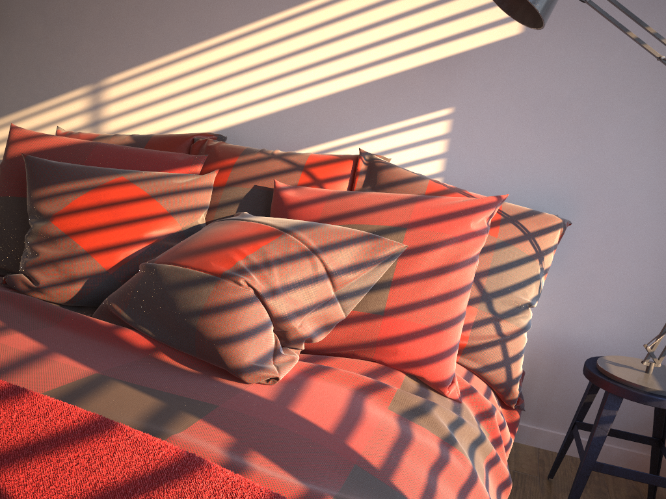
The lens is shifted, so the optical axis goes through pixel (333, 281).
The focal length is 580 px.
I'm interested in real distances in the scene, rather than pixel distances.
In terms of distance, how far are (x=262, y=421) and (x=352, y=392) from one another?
30cm

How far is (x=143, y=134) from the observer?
231cm

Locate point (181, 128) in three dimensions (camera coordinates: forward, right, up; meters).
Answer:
(2.47, -0.65, 0.65)

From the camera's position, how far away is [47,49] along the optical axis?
261cm

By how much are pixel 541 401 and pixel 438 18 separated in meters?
1.47

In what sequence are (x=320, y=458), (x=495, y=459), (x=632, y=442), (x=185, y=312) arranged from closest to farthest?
(x=320, y=458) → (x=185, y=312) → (x=495, y=459) → (x=632, y=442)

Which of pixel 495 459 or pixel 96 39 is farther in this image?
pixel 96 39

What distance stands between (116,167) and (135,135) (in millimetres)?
365

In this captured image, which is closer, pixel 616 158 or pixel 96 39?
pixel 616 158

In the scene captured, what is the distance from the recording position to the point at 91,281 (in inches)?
64.0

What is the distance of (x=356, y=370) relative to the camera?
144 centimetres

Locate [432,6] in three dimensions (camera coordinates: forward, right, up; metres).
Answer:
(2.07, 0.36, 0.99)

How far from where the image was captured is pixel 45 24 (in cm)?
259

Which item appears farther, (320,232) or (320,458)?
(320,232)

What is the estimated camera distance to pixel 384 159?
2.10 m

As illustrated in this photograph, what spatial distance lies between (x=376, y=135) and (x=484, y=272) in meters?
0.77

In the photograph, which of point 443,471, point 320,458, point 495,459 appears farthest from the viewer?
point 495,459

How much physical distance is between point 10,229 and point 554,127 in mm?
1873

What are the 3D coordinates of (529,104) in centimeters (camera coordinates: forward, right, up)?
(203, 69, 62)

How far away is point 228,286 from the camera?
4.26ft

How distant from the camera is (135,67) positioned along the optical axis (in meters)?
2.48

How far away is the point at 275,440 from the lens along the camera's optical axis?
101 cm

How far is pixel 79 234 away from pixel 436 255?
1.03 meters
